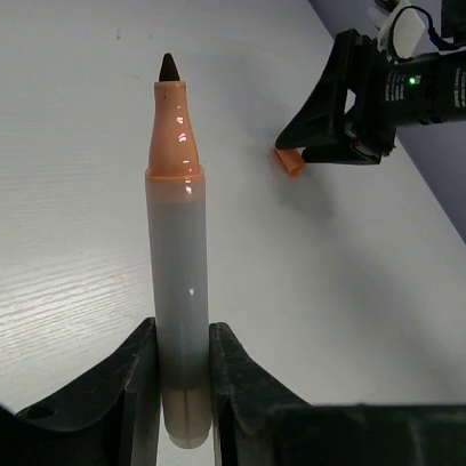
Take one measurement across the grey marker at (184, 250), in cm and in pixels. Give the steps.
Actual span ≈ 1.3 cm
Opposite edges: (150, 252), (205, 250)
Span in pixels = √((205 - 150)² + (252 - 250)²) = 55 px
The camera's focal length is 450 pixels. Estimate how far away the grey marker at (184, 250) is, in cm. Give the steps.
Distance from the camera = focal length · actual span / span in pixels = 450 · 1.3 / 55 = 10.6 cm
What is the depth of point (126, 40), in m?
0.444
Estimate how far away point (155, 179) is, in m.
0.101
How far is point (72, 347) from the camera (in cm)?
28.0
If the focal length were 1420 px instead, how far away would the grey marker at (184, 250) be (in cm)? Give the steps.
Distance from the camera = focal length · actual span / span in pixels = 1420 · 1.3 / 55 = 33.6 cm
